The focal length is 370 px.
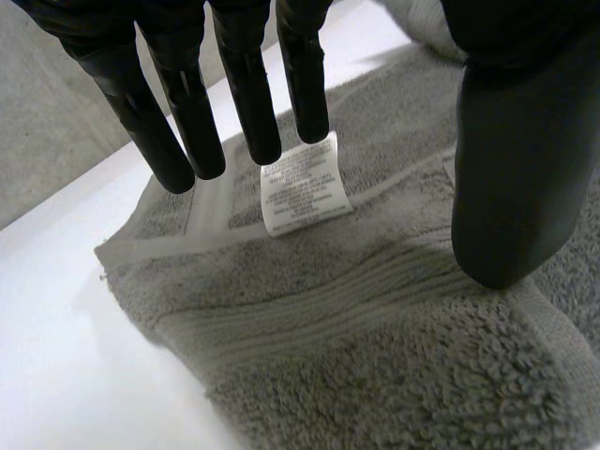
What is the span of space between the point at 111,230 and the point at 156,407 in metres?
0.230

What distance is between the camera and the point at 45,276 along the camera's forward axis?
1.053 feet

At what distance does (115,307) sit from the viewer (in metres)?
0.231

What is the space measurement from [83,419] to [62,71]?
557 mm

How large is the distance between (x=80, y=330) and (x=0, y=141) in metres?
0.443

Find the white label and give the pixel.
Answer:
[302,183]

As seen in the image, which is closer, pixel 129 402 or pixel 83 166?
pixel 129 402

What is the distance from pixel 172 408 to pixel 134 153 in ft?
1.554

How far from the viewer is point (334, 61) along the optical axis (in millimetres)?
500

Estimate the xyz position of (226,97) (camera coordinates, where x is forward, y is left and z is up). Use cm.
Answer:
(58.0, 11.8, 20.7)

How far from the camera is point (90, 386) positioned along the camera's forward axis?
0.607ft

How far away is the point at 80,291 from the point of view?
0.886 ft

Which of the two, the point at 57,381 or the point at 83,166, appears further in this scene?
the point at 83,166

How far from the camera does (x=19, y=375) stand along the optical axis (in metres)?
0.217

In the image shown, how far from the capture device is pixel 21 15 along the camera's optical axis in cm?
50.2

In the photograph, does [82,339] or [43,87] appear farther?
[43,87]

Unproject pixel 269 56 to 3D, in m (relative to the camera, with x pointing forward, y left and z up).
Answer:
(0.691, 0.059, 0.323)

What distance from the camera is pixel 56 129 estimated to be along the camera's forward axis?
55.3 cm
